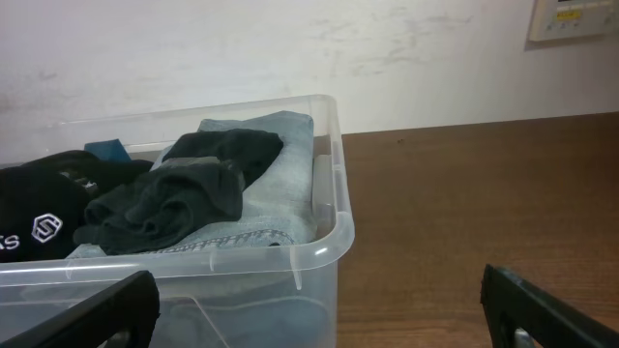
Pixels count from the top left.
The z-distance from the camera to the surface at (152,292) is 3.6 in.
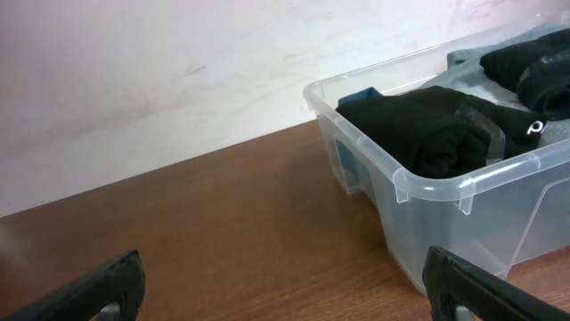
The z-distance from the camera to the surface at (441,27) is 23.8 in.
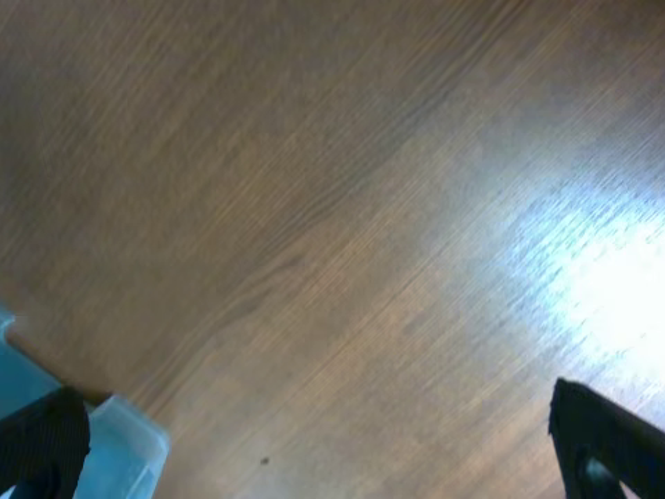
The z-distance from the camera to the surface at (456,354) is 14.4 in.
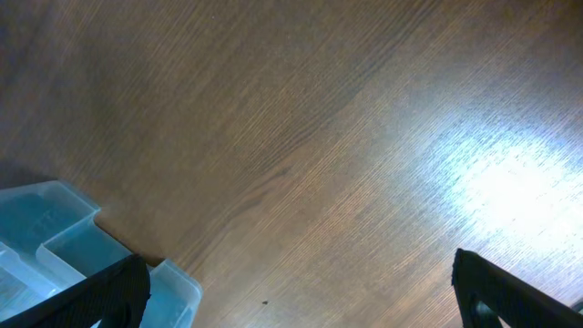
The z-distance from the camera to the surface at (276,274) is 14.8 in.
